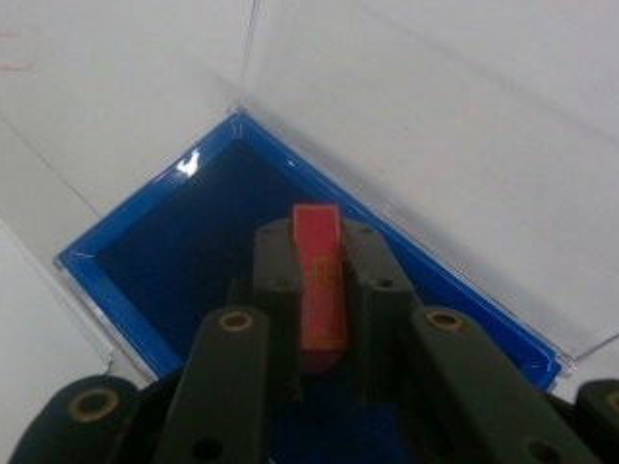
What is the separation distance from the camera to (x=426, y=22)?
20.2cm

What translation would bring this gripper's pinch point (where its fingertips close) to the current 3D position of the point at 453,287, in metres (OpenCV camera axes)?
(0.043, 0.010, 0.015)

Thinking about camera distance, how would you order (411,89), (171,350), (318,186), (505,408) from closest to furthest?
1. (505,408)
2. (171,350)
3. (318,186)
4. (411,89)

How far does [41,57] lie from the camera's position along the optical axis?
18.9 cm

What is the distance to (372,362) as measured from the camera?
0.077 m

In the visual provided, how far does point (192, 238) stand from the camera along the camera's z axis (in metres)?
0.135

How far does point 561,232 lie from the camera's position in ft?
0.517

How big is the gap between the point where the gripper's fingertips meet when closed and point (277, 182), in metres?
0.041

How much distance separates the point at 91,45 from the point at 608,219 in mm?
231

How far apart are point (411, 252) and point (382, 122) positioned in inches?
2.67

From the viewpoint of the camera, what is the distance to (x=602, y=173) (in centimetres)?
16.9

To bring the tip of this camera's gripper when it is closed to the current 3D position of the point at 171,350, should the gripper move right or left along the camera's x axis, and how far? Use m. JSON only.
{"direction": "left", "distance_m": 0.040}

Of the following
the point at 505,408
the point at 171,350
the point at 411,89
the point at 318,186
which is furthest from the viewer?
the point at 411,89

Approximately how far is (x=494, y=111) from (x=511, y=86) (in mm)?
17

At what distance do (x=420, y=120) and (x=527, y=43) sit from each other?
68mm

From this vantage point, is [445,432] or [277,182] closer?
[445,432]

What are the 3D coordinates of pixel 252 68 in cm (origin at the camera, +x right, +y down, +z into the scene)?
(-2.6, -7.4, 18.8)

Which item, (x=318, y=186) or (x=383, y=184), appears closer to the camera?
(x=318, y=186)

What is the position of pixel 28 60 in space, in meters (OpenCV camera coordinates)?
(-0.133, -0.081, 0.188)

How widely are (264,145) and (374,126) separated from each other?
0.052 metres

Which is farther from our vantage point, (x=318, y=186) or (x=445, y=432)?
(x=318, y=186)

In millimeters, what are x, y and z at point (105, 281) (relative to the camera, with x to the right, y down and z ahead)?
(-64, 16, 128)

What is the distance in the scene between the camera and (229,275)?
0.130 metres

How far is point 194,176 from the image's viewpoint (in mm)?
145

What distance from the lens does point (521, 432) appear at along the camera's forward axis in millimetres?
50

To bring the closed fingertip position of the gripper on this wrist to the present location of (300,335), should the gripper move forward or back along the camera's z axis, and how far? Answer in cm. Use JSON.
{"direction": "back", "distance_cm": 3.4}
